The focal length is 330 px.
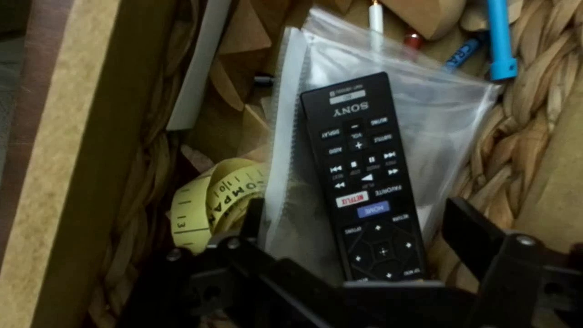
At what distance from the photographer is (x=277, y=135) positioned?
161 millimetres

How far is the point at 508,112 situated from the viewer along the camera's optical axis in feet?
0.592

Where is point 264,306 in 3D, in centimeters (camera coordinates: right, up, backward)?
(-0.8, -4.0, -9.5)

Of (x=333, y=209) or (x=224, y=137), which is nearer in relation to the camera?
(x=333, y=209)

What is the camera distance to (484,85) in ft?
0.594

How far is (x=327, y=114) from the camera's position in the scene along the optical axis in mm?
159

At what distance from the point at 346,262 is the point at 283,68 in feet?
0.331

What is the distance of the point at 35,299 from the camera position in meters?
0.090

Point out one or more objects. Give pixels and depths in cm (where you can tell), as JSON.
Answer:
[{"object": "clear plastic bag", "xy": [437, 132]}, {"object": "black Sony remote", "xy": [366, 182], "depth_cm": 16.1}]

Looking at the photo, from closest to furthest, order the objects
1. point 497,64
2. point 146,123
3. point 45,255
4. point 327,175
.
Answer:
point 45,255 < point 146,123 < point 327,175 < point 497,64

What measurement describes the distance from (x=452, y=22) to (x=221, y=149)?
0.482ft

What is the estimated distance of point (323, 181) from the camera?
159 millimetres

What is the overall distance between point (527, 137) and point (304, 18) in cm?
12.9

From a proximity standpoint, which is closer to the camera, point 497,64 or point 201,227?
point 201,227

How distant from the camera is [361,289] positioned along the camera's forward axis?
0.095 meters

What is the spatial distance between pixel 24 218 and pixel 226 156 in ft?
0.350

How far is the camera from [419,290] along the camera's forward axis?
0.094 m

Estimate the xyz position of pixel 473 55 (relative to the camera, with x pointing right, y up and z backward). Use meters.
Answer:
(0.106, 0.065, -0.197)
